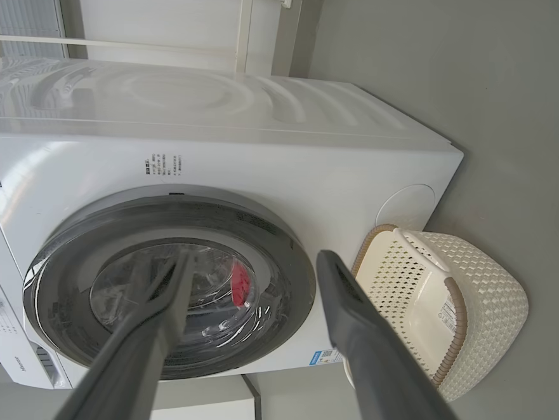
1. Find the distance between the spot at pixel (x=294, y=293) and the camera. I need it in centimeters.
About 54.0 cm.
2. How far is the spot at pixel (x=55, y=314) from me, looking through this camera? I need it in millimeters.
About 436 mm.
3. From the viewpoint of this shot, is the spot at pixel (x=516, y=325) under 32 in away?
Yes.
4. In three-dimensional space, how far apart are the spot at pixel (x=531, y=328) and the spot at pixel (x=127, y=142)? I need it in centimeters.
About 58.2 cm.
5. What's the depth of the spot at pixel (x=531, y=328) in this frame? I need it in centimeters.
About 43.4 cm.
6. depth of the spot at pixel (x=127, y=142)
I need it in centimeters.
About 36.8 cm.
